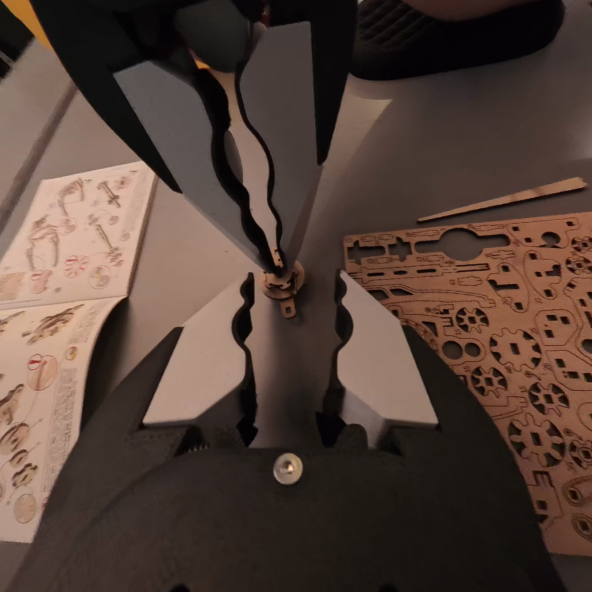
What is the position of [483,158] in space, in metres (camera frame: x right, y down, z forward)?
(0.139, -0.101, 0.183)

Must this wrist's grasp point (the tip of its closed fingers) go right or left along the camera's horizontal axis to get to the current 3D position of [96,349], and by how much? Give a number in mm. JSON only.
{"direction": "left", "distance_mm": 146}

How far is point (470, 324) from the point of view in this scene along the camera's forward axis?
0.463ft

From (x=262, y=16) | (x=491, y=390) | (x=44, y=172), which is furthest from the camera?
(x=44, y=172)

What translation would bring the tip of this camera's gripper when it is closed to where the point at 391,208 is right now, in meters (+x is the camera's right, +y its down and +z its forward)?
(0.070, -0.050, 0.029)

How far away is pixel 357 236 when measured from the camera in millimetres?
176

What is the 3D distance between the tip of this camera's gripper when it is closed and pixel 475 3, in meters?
0.258

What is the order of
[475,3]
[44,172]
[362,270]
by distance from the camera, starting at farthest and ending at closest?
[44,172]
[475,3]
[362,270]

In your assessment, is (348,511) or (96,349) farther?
(96,349)

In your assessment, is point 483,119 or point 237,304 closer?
point 237,304

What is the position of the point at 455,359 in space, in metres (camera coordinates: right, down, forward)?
(0.088, 0.035, 0.137)

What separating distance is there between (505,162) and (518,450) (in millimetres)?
186

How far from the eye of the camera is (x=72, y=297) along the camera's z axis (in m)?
0.201

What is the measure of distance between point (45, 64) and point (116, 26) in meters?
0.561

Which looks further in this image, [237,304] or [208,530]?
[237,304]

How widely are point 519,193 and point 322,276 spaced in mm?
142

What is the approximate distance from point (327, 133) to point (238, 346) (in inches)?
3.34

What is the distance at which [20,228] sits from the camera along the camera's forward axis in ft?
0.821

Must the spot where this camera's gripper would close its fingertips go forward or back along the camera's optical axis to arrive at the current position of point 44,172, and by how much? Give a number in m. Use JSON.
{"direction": "forward", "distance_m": 0.129}

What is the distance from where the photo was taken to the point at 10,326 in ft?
0.604

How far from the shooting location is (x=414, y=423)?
0.062 m

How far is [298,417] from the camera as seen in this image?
0.141 metres

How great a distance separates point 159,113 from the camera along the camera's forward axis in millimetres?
88

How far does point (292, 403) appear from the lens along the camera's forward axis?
14.4 cm

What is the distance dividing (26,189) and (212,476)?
0.392 metres

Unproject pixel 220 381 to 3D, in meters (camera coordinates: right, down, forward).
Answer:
(-0.022, 0.025, 0.073)

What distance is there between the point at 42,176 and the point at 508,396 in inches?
18.08
